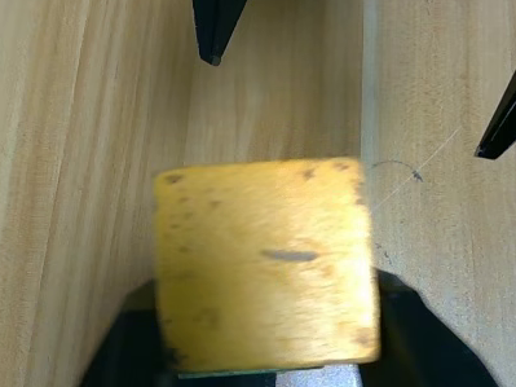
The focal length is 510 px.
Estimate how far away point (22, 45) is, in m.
0.26
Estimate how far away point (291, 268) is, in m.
0.10
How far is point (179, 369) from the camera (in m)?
0.10
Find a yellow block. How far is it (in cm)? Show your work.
Position in the image: (268, 285)
Edge pixels: (158, 273), (370, 259)
Apparent size = sqrt((370 - 158)^2 + (273 - 259)^2) = 212 px
True size ≈ 4.3 cm
Distance from the camera = focal length * true size / apparent size = 510 * 4.3 / 212 = 10.3 cm
